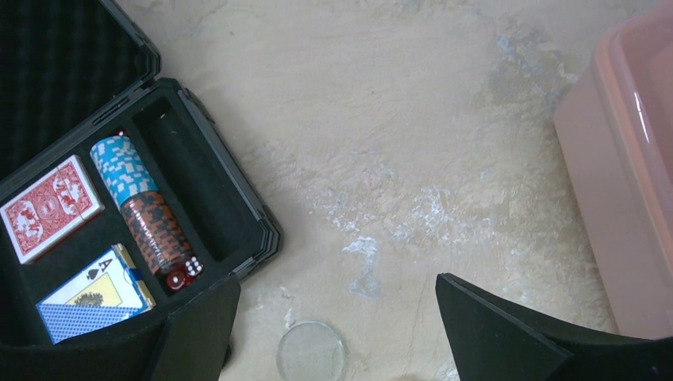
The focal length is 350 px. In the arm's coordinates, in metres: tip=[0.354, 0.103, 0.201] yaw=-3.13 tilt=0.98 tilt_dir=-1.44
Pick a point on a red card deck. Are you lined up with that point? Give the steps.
Red card deck: pixel (52, 208)
Where the gripper would land, going straight down: (373, 277)
Error right in the picture ≈ -0.296 m
Error up in the picture ≈ 0.065 m
Picture right, in the arm's axes = (cos(yaw), sin(yaw)) = (cos(-3.13), sin(-3.13)) = (-1.000, -0.012)
Picture up, in the arm's axes = (-sin(yaw), cos(yaw)) = (0.012, -1.000)
Move = error right · picture right + error up · picture up = -0.296 · (-1.000, -0.012) + 0.065 · (0.012, -1.000) = (0.297, -0.061) m
Target = tip + move = (0.354, 0.103) + (0.297, -0.061) = (0.651, 0.042) m
Length of the move = √(0.297² + (-0.061)²) = 0.303 m
Lined up (within 0.02 m)? 0.303 ≥ 0.02, so no
